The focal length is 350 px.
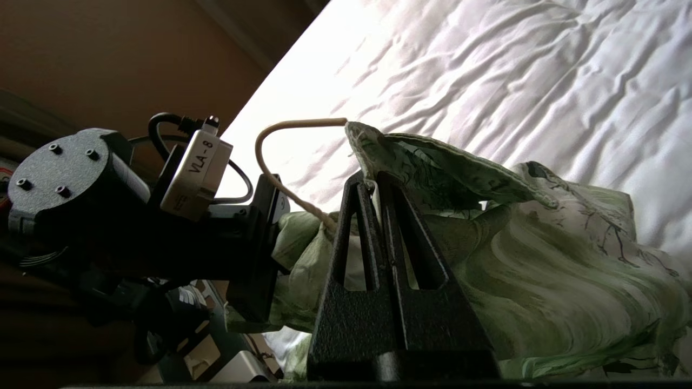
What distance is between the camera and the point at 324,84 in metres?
0.71

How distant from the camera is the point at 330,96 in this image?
2.251ft

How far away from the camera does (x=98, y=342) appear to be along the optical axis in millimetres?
1658

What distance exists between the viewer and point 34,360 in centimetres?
148.9

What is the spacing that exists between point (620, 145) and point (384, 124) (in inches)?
13.03

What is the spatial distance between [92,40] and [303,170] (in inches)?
42.94

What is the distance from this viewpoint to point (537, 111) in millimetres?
481

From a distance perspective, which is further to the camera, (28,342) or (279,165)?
(28,342)

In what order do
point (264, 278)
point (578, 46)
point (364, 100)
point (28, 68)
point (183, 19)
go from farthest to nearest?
1. point (183, 19)
2. point (28, 68)
3. point (364, 100)
4. point (578, 46)
5. point (264, 278)

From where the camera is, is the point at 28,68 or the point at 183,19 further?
the point at 183,19

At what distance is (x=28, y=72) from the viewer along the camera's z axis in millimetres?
1122

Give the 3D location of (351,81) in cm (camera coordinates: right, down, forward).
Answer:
(0.6, -22.1, 67.5)

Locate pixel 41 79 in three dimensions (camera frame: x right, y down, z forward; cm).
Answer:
(-102.5, -38.8, 115.2)

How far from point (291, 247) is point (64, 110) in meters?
1.42

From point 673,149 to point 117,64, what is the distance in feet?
5.15

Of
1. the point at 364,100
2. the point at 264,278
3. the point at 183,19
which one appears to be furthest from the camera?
the point at 183,19

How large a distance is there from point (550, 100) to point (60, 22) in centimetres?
144.2

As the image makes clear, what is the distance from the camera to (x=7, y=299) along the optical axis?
4.353 feet

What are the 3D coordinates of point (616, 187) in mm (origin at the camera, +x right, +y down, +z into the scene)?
(313, -9, 401)

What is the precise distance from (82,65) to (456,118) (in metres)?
1.33

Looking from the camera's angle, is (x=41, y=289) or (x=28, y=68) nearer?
(x=28, y=68)

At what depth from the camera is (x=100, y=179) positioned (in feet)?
0.71

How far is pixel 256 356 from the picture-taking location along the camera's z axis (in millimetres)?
570
